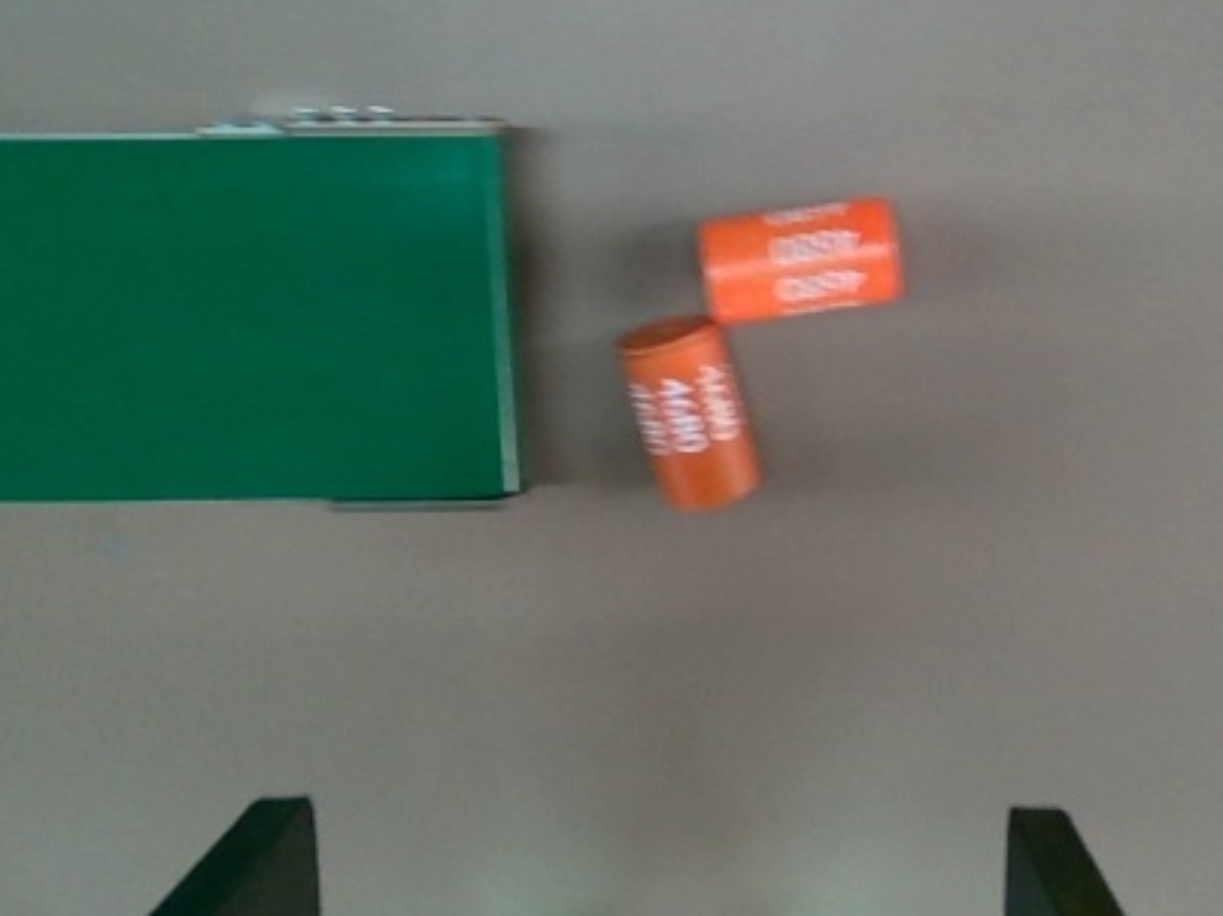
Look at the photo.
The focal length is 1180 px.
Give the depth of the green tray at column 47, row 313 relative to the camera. Around 46.0 cm
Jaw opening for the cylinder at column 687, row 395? Around 4.7 cm
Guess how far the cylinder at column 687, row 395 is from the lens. Around 51.3 cm
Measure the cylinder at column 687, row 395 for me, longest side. Around 8.9 cm
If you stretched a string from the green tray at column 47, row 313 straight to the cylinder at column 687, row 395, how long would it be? Around 25.8 cm
